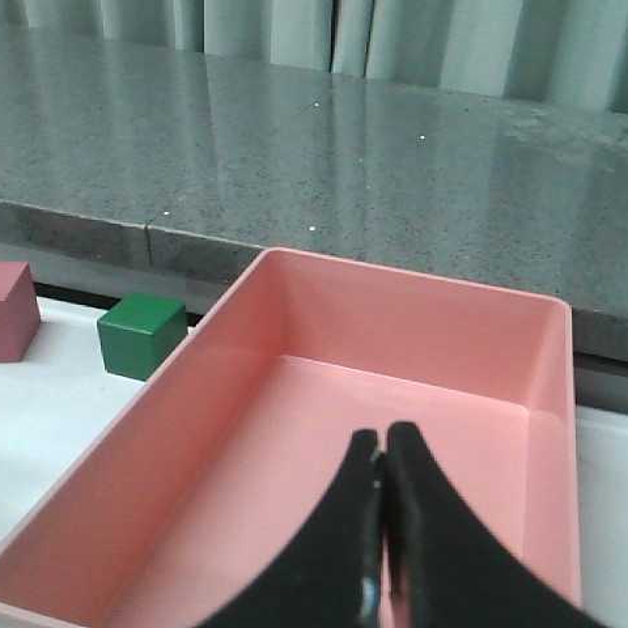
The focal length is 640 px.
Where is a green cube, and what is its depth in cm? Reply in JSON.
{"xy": [141, 330], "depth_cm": 49.4}
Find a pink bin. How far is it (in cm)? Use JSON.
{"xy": [319, 347], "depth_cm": 54.2}
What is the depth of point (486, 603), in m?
0.06
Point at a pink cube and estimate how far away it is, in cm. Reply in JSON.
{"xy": [1, 310], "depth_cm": 49.7}
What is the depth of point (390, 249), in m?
0.55
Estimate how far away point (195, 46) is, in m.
1.14
